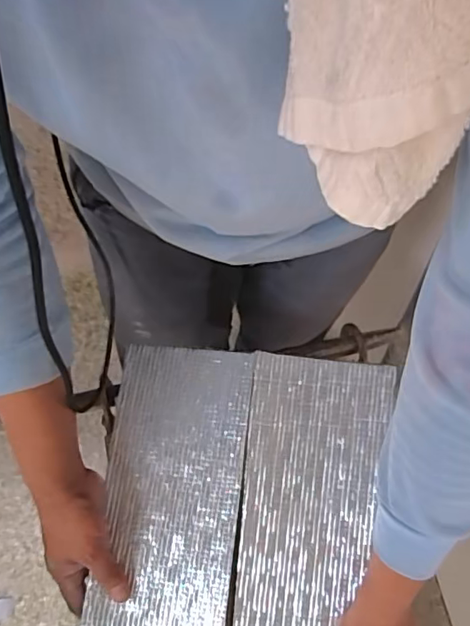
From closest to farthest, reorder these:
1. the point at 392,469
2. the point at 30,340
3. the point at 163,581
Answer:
1. the point at 392,469
2. the point at 30,340
3. the point at 163,581

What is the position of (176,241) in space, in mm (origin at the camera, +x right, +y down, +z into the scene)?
(-55, -59, 534)

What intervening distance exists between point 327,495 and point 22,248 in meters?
0.340

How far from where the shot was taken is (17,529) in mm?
1146

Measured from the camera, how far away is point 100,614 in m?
0.466

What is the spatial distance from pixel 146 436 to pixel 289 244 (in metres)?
0.238

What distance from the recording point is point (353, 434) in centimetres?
50.9

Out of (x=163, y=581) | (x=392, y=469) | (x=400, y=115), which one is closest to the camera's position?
(x=400, y=115)

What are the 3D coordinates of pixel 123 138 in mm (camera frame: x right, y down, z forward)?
(-65, -96, 343)

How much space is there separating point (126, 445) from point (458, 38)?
457 mm

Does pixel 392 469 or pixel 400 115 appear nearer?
pixel 400 115

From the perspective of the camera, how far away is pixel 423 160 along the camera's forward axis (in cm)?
23.5

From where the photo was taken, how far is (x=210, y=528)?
497mm

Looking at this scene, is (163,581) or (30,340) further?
(163,581)

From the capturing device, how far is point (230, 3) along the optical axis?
0.231 meters

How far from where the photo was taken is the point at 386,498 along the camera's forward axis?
380mm

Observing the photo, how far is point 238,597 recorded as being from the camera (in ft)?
1.528

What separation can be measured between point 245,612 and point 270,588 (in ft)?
0.106

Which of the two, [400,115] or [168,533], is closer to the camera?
[400,115]

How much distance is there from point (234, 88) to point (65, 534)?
38.3 cm

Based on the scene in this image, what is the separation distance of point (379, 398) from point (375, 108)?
1.211 feet

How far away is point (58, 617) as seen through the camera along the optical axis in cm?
105.0

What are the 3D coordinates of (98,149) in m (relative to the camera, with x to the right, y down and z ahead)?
(-0.084, -0.095, 0.362)
